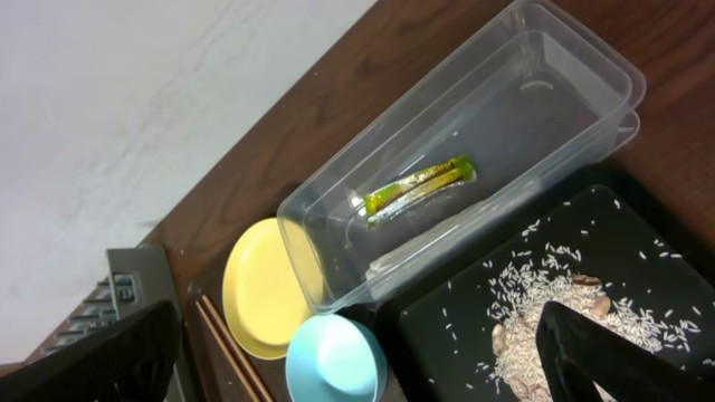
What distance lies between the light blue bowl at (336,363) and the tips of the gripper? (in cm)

36.9 cm.

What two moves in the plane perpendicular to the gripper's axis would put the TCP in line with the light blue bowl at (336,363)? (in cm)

Left: 2.2 cm; down: 28.2 cm.

